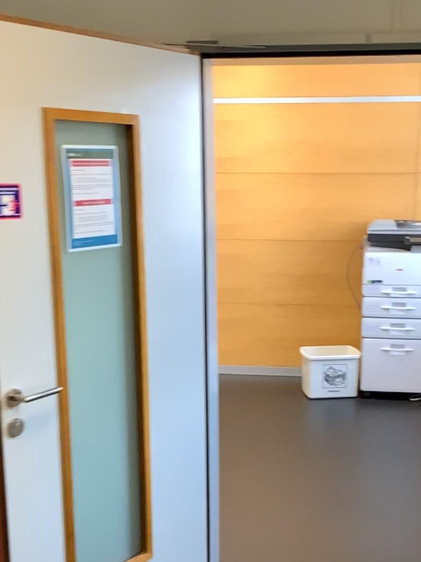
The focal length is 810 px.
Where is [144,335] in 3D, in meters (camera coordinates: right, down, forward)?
(-0.21, 0.18, 2.65)

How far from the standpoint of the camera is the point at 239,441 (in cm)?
482

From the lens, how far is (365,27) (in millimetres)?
2722

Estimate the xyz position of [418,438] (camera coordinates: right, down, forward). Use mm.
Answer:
(1264, 954, 4834)

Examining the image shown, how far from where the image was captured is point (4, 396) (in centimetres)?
220

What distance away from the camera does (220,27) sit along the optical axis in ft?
9.21

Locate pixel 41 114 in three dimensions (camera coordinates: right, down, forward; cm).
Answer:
(-45, -44, 224)

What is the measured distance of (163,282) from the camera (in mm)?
2746

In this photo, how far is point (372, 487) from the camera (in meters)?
4.10

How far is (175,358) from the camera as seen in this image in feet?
9.23

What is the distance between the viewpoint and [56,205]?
7.57ft

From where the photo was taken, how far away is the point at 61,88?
229 cm

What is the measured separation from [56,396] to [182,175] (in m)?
0.88
